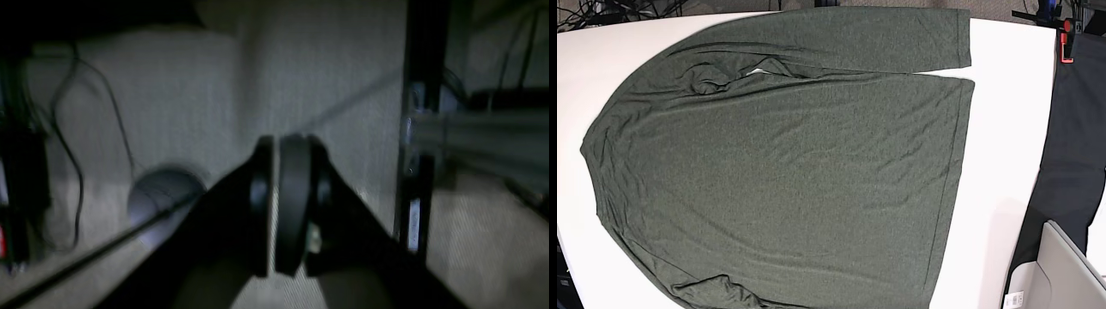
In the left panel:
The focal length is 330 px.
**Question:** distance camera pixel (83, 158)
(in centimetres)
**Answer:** Around 48.1 centimetres

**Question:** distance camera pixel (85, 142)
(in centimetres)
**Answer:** Around 47.9 centimetres

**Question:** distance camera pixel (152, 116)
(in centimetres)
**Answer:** Around 47.7 centimetres

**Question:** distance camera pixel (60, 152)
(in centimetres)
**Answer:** Around 48.5 centimetres

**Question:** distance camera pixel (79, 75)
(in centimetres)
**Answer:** Around 47.6 centimetres

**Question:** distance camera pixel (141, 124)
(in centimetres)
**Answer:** Around 48.0 centimetres

